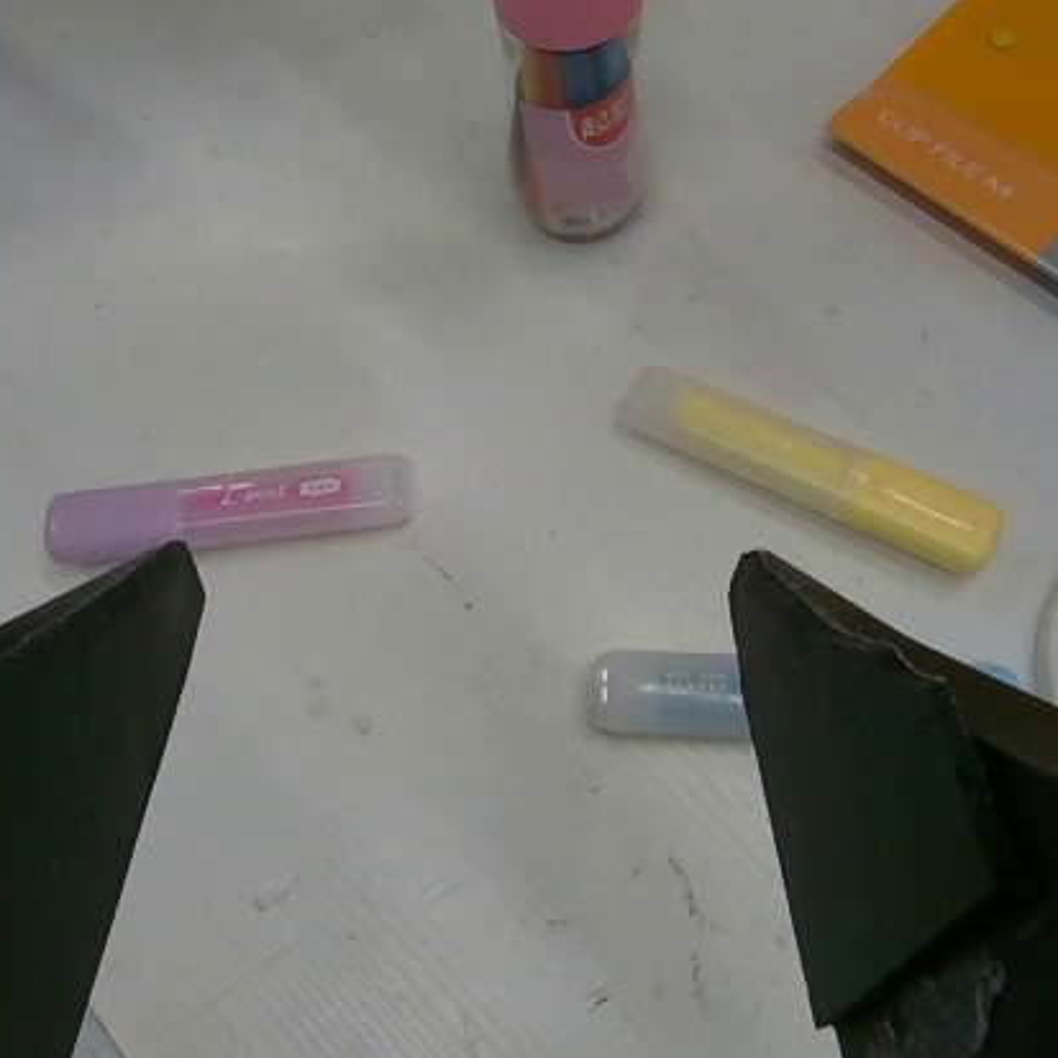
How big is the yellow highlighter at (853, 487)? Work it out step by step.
Physical span ≈ 12.0 cm
Endpoints: (627, 394), (994, 546)
Apparent span = √((994 − 627)² + (546 − 394)²) = 397 px
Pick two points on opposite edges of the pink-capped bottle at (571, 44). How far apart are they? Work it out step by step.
Physical span ≈ 3.7 cm
Endpoints: (505, 44), (636, 44)
Apparent span = 636 − 505 = 131 px
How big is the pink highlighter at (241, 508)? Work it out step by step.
Physical span ≈ 11.9 cm
Endpoints: (43, 533), (412, 488)
Apparent span = √((412 − 43)² + (533 − 488)²) = 372 px
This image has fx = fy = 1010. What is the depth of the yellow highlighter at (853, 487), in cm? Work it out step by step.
Distance = focal length × physical span / apparent span = 1010 × 12.0 / 397 = 30.5 cm
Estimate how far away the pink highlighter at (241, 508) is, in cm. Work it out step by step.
Distance = focal length × physical span / apparent span = 1010 × 11.9 / 372 = 32.3 cm
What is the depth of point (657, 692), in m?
0.292
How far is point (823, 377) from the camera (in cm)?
33.1
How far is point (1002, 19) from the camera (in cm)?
36.8
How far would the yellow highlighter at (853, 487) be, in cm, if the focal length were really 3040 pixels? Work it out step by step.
Distance = focal length × physical span / apparent span = 3040 × 12.0 / 397 = 91.9 cm
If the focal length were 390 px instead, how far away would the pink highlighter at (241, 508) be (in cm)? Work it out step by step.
Distance = focal length × physical span / apparent span = 390 × 11.9 / 372 = 12.5 cm
